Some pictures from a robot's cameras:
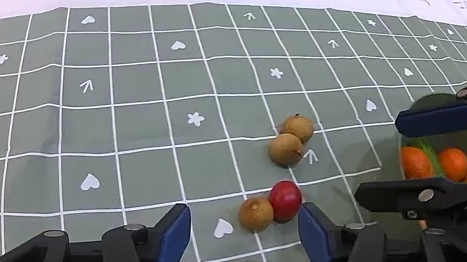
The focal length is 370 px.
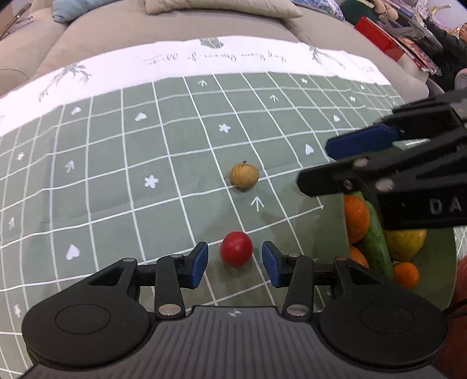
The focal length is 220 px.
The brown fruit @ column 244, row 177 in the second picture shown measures 2.7 centimetres across.
